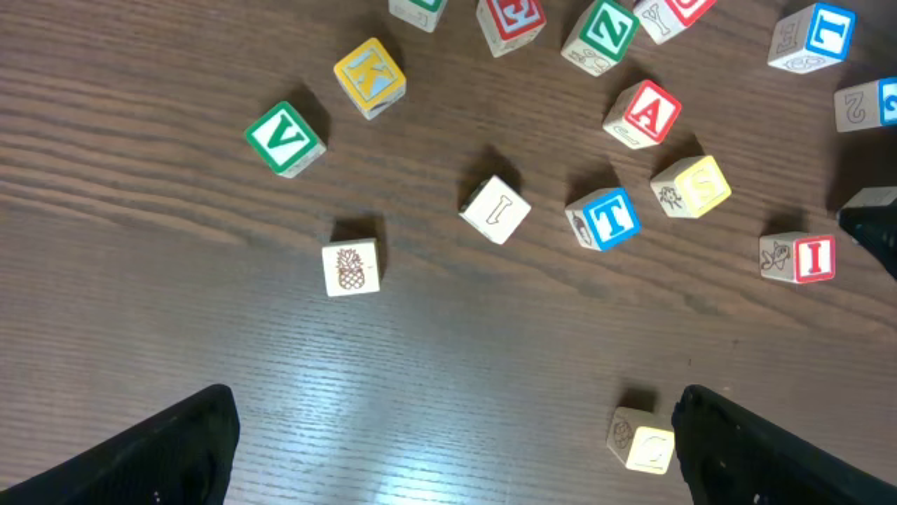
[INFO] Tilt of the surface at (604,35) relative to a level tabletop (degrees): 0 degrees
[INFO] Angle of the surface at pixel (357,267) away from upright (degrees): 89 degrees
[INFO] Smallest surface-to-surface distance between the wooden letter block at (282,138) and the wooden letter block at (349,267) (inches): 1.7 inches
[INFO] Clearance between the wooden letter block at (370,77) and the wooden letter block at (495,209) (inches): 2.7 inches
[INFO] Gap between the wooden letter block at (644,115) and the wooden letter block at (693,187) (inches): 0.7 inches
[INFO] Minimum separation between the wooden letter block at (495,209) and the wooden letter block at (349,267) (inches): 2.1 inches
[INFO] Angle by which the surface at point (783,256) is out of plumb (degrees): 2 degrees
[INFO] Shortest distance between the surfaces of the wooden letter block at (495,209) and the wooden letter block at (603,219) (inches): 1.2 inches
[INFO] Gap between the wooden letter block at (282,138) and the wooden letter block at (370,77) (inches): 1.1 inches
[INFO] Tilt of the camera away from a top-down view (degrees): 9 degrees
